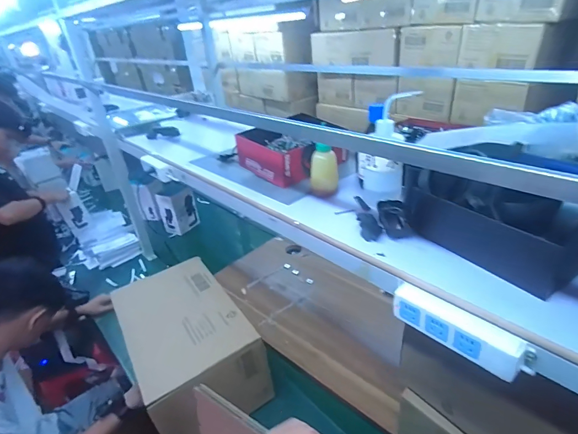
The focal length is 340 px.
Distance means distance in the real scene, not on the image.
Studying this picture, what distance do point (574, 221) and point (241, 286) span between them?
3.745 feet

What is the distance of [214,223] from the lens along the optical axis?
1.849 meters

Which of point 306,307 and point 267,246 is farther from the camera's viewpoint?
point 267,246

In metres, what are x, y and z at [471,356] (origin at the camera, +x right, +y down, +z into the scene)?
(0.238, 0.182, 0.436)

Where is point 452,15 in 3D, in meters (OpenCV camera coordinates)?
(0.560, -0.689, 1.149)

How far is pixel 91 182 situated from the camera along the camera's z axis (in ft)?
7.626

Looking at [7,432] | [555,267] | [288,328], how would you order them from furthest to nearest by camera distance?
1. [288,328]
2. [7,432]
3. [555,267]

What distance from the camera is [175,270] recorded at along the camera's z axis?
3.681ft

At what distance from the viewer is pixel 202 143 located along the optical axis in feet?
5.272

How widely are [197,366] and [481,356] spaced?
2.195ft

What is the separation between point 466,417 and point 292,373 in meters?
0.475

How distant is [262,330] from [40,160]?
1.691 m

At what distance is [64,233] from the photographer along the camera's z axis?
6.144ft

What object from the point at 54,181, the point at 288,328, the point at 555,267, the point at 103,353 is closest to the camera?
the point at 555,267

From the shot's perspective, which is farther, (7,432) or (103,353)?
(103,353)

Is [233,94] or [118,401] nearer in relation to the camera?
[118,401]

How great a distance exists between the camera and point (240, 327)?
2.997 ft

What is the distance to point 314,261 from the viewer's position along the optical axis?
56.90 inches

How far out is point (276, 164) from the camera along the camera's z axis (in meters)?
0.795

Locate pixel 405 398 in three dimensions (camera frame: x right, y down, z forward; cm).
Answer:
(26.1, 40.6, 75.6)

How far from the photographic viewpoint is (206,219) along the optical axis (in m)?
1.879

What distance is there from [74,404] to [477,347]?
1.356 meters

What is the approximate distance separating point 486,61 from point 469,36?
10.7 cm
